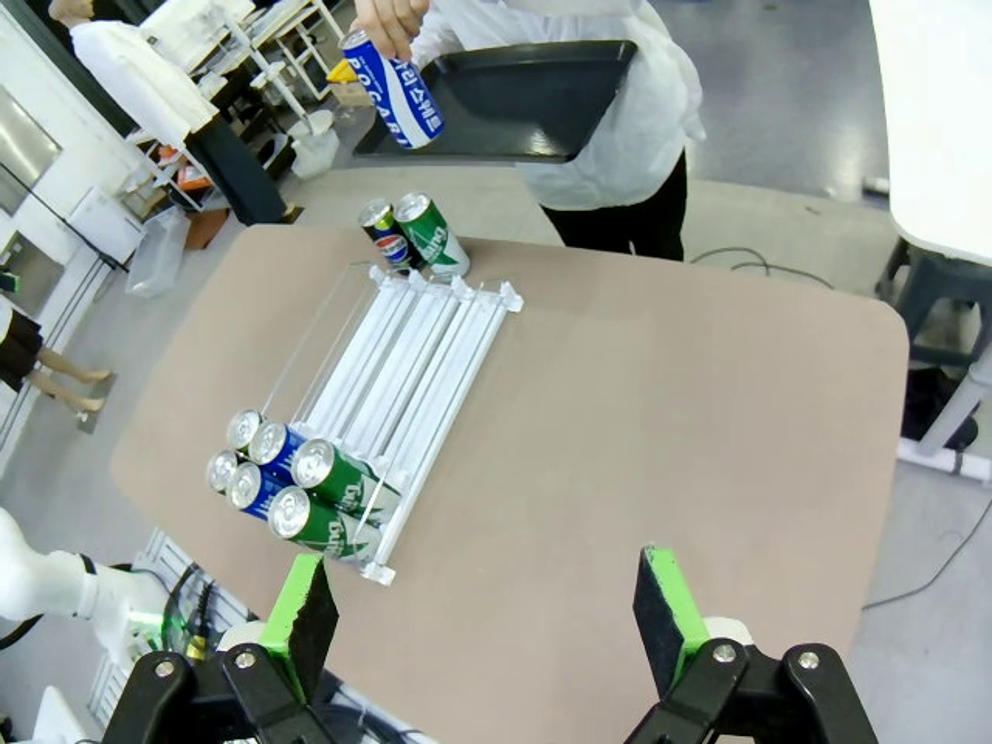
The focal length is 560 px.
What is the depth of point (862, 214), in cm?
153.1
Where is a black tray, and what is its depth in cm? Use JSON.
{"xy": [529, 101], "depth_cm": 60.9}
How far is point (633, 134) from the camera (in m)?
0.737
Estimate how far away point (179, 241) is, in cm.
283.2
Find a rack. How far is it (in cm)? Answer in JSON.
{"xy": [383, 394], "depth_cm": 71.2}
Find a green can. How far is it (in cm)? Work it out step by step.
Pixel: (422, 220)
Endpoints: (416, 247), (447, 226)
Apparent size = √((447 − 416)² + (247 − 226)²) = 37 px
Real size ≈ 4.7 cm
Distance from the camera = focal length × real size ÷ apparent size = 560 × 4.7 ÷ 37 = 71.1 cm
